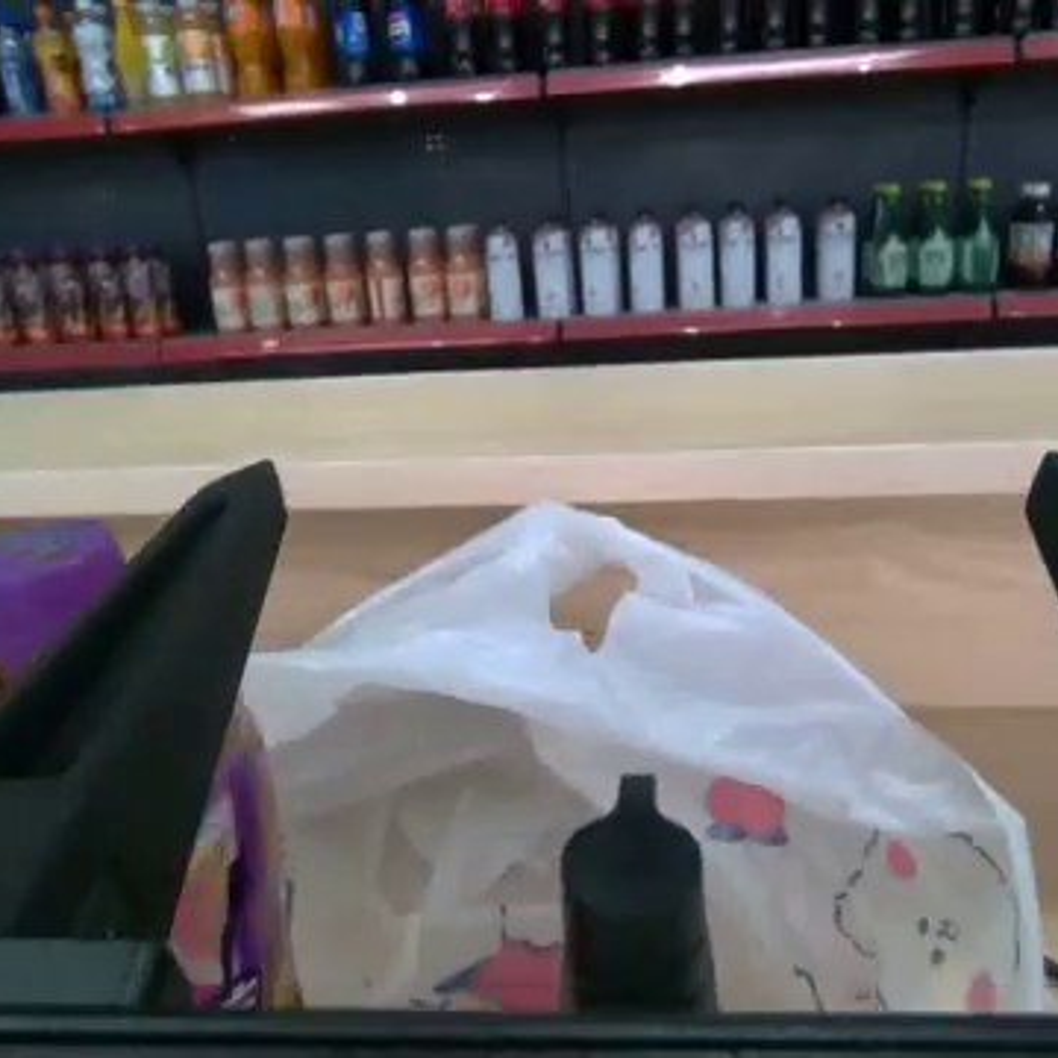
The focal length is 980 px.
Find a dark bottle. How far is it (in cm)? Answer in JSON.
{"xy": [1030, 221], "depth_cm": 169.1}
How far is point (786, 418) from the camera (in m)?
0.391
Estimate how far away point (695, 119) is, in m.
1.858
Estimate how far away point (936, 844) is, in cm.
28.1
